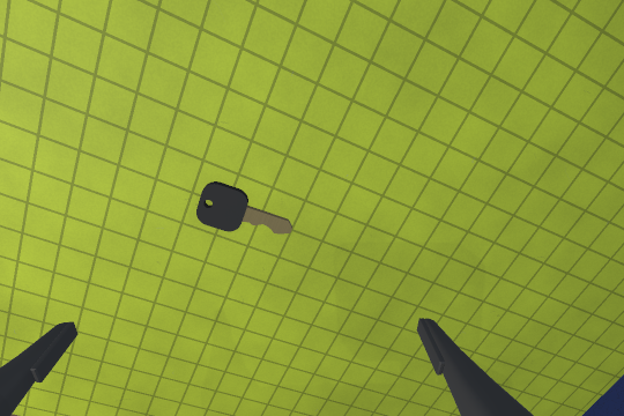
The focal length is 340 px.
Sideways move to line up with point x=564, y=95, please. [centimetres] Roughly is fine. Right: 13 cm.
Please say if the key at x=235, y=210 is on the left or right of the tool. Left.
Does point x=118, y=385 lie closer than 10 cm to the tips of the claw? Nope.
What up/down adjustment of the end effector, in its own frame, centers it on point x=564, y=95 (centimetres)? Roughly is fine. Up: 5 cm.
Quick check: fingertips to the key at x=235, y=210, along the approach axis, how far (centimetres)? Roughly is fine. Approximately 7 cm.
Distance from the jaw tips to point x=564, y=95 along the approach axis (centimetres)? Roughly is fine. Approximately 8 cm.
